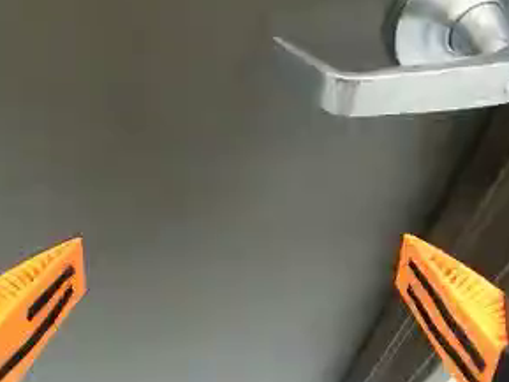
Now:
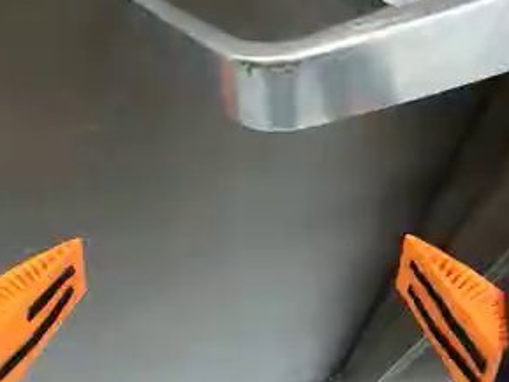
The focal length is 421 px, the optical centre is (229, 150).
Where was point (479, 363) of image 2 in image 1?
on the gripper
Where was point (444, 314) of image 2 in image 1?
on the gripper
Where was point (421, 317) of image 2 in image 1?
on the gripper
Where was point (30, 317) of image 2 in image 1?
on the gripper
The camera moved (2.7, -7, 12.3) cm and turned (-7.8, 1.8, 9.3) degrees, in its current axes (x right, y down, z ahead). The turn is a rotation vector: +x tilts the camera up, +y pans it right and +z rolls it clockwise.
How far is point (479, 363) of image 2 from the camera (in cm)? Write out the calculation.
Match in image 1: it moves with the camera, so can't triangulate
Depth by eye ≈ 12.5 cm
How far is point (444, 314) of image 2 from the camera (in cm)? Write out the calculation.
Match in image 1: it moves with the camera, so can't triangulate
Depth by eye ≈ 14.6 cm
